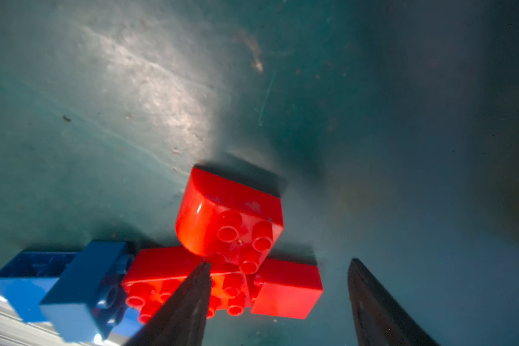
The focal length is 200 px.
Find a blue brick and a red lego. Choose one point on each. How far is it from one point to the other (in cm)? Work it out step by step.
Blue brick: pixel (83, 306), depth ~ 8.7 cm
Red lego: pixel (229, 220), depth ~ 9.0 cm
Offset in the image plane ~ 7.2 cm
Depth offset = 9.0 - 8.7 = 0.3 cm
Straight-line distance = sqrt(offset in the image plane**2 + depth offset**2) = sqrt(7.2**2 + 0.3**2) = 7.2 cm
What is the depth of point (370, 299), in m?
0.074
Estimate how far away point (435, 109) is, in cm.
9.5
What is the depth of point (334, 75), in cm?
8.4
